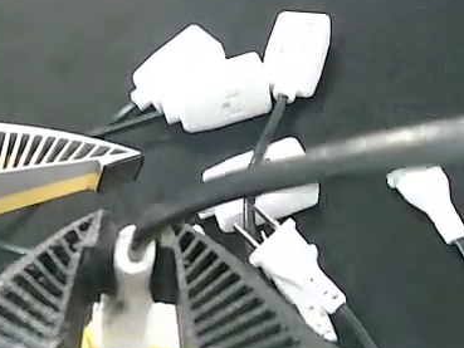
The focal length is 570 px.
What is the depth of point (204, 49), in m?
0.29
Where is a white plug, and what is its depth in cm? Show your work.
Location: (297, 48)
Edges: (267, 47), (324, 63)
Size in pixels = √((324 − 267)² + (63 − 47)²) = 59 px
Physical size ≈ 2.9 cm
Distance = focal length × physical size / size in pixels = 570 × 2.9 / 59 = 28.0 cm
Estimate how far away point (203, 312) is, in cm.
9.5
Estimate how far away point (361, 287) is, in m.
0.23
